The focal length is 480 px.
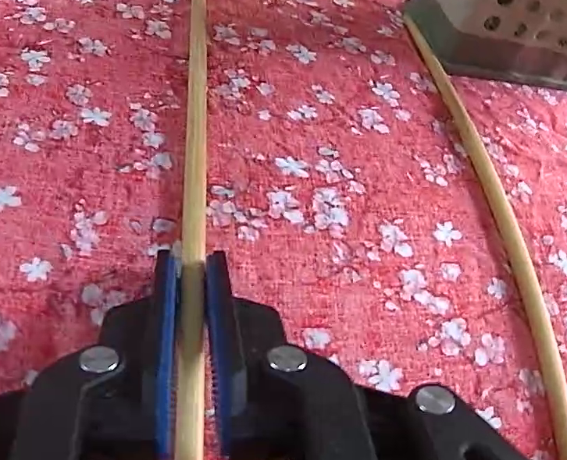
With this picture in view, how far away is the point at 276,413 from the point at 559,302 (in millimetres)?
136

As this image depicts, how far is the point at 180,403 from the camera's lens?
113 millimetres

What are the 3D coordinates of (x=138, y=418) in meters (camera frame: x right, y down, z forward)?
(-0.022, 0.031, 0.072)

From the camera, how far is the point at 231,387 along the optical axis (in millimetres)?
80

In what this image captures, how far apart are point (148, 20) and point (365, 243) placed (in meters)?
0.130

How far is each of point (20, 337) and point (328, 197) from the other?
0.104m

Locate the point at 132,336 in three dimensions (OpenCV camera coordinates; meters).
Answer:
(-0.029, 0.022, 0.090)

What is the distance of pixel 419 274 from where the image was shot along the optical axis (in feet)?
0.506

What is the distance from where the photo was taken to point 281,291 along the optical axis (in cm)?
14.0

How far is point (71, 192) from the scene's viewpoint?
5.40 inches

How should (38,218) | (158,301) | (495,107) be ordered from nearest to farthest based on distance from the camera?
(158,301) → (38,218) → (495,107)

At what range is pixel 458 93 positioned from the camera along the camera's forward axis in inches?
8.22

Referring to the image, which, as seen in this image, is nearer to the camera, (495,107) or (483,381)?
(483,381)

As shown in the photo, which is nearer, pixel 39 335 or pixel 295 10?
pixel 39 335

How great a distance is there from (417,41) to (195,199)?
5.77 inches

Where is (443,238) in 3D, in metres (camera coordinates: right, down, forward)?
(0.057, 0.005, 0.163)

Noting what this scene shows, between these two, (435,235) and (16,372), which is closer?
(16,372)

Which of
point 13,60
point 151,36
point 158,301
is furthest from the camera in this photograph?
point 151,36

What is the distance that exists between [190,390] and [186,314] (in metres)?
0.020

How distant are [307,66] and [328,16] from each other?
0.043 metres

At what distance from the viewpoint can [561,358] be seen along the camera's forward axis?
0.493 ft

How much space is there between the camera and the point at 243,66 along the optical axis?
0.185 m

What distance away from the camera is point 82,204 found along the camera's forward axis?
0.136 meters
